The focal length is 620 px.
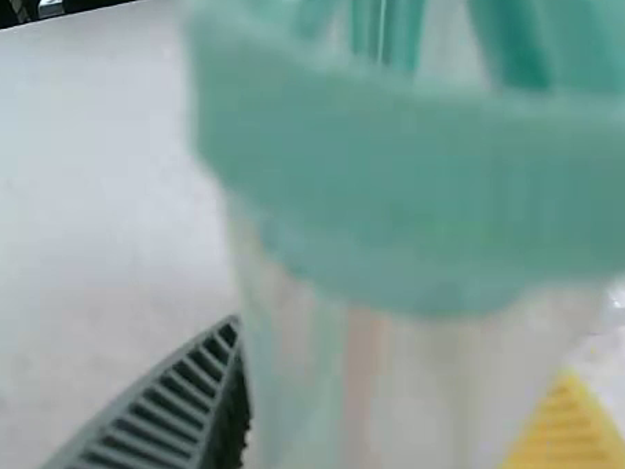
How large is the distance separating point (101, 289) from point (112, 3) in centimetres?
46.9

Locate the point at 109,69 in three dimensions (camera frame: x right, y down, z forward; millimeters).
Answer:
(-129, -105, 390)

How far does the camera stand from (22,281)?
29.0cm

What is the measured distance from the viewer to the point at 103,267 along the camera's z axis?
29.2cm

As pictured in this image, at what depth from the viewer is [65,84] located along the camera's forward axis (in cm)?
38.4

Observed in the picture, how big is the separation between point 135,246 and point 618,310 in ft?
0.709

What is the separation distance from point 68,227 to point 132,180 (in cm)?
4.1

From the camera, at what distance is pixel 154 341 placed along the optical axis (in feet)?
0.870

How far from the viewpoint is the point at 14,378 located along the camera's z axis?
259 millimetres

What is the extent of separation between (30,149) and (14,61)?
94 millimetres

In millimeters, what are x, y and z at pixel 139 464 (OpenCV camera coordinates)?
(-24, 32, 90)

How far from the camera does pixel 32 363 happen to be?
262 mm

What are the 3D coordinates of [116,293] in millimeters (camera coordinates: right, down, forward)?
(-89, 27, 282)

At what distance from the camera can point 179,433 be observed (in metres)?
0.097

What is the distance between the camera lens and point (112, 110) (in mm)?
364

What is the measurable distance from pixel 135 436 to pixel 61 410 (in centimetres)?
17.6

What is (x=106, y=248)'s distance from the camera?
0.299 m

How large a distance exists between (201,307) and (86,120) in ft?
0.511
